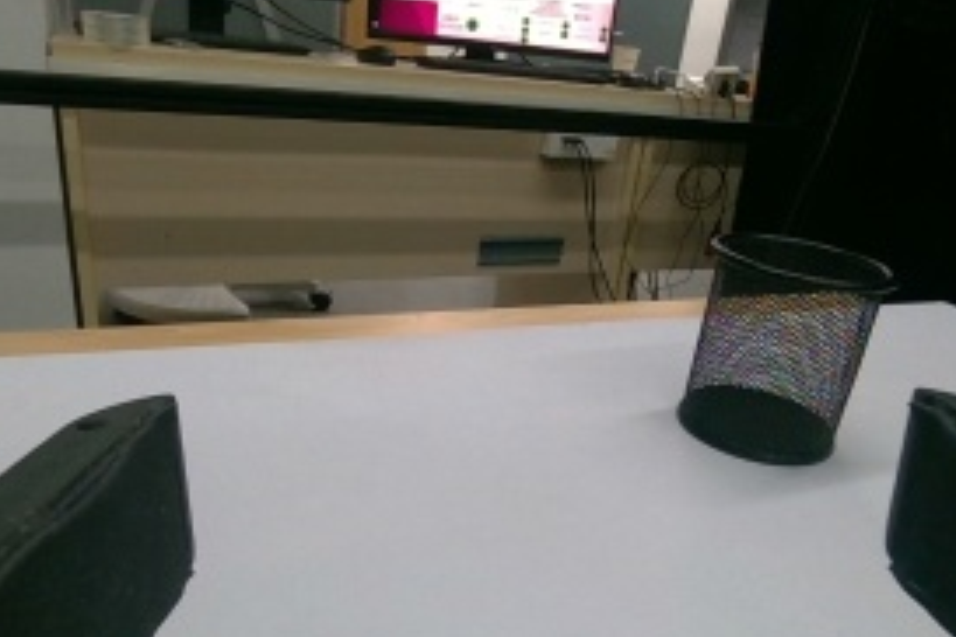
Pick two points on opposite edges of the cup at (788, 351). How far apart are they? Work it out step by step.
Actual size ~ 7.6 cm
Edges: (700, 333), (858, 366)
Size in the image = sqrt((858 - 700)**2 + (366 - 333)**2) = 161 px
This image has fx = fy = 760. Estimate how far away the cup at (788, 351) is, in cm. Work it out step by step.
Distance = focal length * actual size / size in the image = 760 * 7.6 / 161 = 35.9 cm
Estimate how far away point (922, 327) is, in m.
0.632
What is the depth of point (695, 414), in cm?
40.1
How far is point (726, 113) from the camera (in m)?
1.752
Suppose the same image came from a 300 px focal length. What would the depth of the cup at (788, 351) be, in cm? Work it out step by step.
Distance = focal length * actual size / size in the image = 300 * 7.6 / 161 = 14.2 cm
